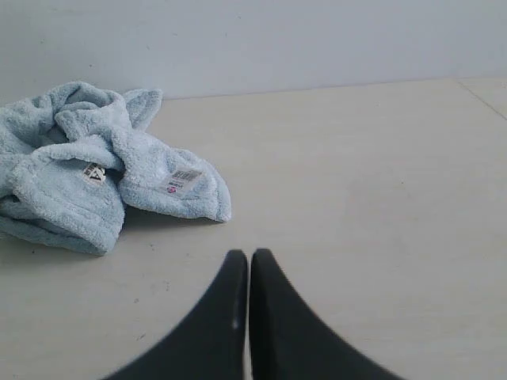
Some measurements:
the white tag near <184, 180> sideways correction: Left: 6.5 centimetres
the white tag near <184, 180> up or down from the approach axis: Down
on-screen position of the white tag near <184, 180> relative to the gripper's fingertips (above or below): Above
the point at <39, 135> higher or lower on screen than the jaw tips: Higher
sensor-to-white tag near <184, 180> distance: 38.9 centimetres
